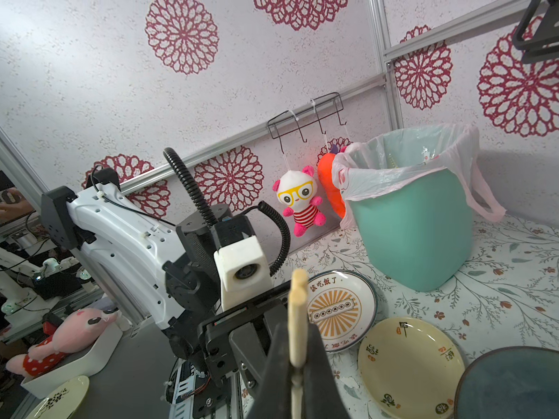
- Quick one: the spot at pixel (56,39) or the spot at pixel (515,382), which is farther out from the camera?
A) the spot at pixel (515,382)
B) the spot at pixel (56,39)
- B
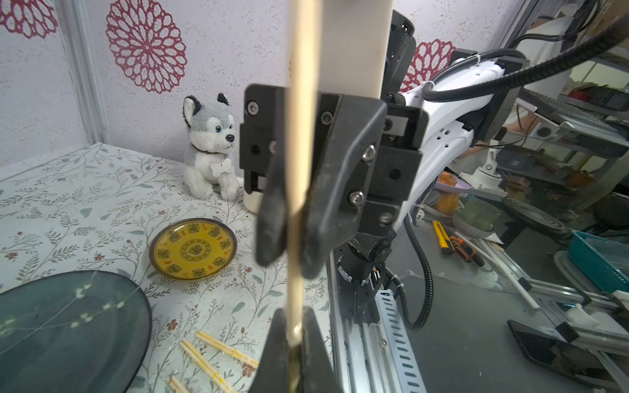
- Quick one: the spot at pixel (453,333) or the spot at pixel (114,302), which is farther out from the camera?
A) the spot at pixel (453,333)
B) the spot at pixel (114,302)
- A
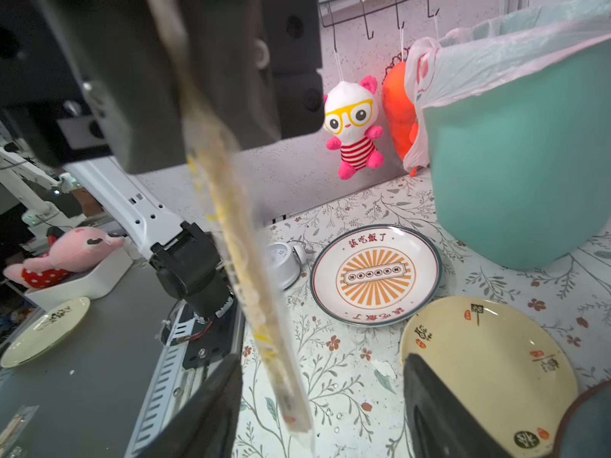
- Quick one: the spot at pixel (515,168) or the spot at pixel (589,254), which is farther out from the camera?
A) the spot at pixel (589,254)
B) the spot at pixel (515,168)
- A
